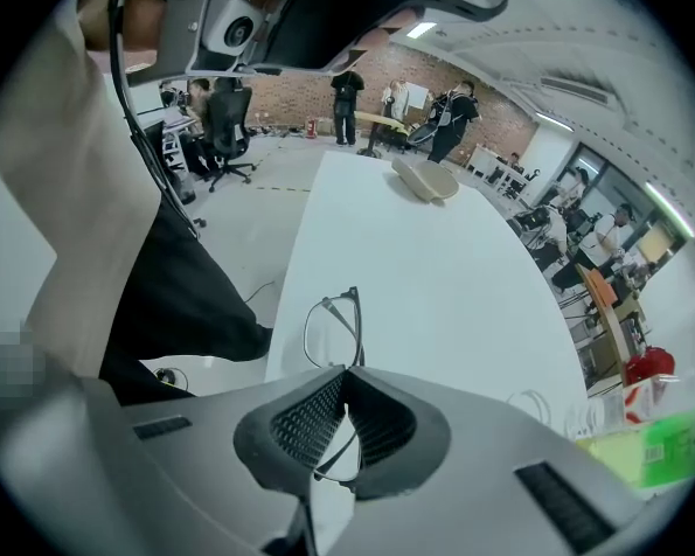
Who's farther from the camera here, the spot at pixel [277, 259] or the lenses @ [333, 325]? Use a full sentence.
Of the spot at pixel [277, 259] and the lenses @ [333, 325], the camera is farther from the spot at pixel [277, 259].
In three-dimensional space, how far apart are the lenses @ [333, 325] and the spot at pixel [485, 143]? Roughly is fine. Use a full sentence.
In the real scene, the lenses @ [333, 325] and the spot at pixel [485, 143] are separated by 592 centimeters, point to point.
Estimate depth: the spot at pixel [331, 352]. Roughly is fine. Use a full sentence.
The photo places the spot at pixel [331, 352] at a depth of 16 centimeters.
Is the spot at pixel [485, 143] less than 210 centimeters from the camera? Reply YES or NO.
NO.
